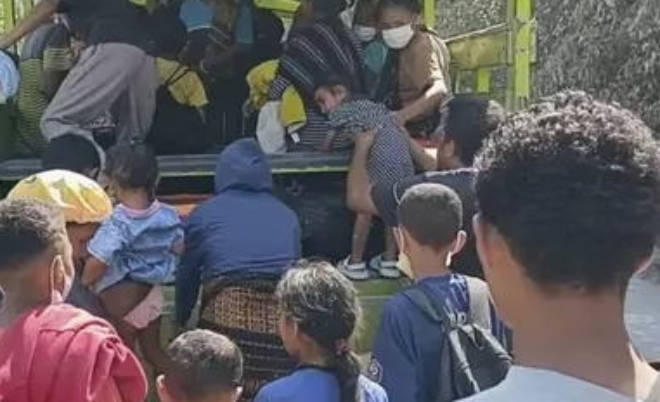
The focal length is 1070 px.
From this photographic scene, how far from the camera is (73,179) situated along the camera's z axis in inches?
117

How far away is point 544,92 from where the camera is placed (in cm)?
1403

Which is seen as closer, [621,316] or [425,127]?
[621,316]

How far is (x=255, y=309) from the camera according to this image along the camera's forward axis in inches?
137

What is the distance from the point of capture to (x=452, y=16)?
15240mm

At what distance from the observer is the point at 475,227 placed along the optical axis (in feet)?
4.52

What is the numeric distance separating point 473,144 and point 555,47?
32.7 ft

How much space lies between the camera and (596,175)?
50.9 inches

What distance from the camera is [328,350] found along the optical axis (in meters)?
2.69

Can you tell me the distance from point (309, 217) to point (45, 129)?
1.30 m

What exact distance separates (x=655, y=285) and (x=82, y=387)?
10.6 m

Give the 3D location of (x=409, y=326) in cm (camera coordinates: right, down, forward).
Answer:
(21, 33, 281)

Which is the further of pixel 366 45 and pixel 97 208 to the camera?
pixel 366 45

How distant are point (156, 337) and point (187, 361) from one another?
126 cm

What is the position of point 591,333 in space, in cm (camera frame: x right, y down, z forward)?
(31, 16, 128)

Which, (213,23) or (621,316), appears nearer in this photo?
(621,316)

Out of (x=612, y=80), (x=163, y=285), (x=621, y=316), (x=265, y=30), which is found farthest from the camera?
(x=612, y=80)

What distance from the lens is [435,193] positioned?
117 inches

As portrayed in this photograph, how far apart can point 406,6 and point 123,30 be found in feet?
4.58

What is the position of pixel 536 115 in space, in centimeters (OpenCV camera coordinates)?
(25, -11, 135)

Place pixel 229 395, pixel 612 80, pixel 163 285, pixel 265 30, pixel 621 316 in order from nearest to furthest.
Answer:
pixel 621 316
pixel 229 395
pixel 163 285
pixel 265 30
pixel 612 80

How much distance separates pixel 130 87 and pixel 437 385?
2.73 m

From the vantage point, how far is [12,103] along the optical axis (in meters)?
5.50
